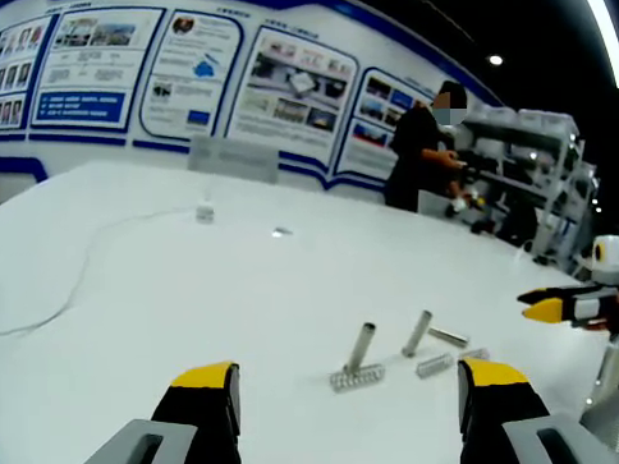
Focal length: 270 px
### How far does point (x=344, y=375) lie from the point of view of this shot? I need it in inches. Answer in a sentence.
Looking through the camera, point (x=344, y=375) is about 8.8 in away.

### How far does point (x=280, y=229) lie from the point of view of this shot? I need it in inches. Answer in a sentence.
Looking through the camera, point (x=280, y=229) is about 23.3 in away.

### How far does point (x=390, y=138) lie from the point of view of this shot? I need it in inches. Answer in a sentence.
Looking through the camera, point (x=390, y=138) is about 96.9 in away.

### How far does point (x=459, y=272) lie from the point of view of this shot? I need it in inches. Answer in a sentence.
Looking through the camera, point (x=459, y=272) is about 23.8 in away.

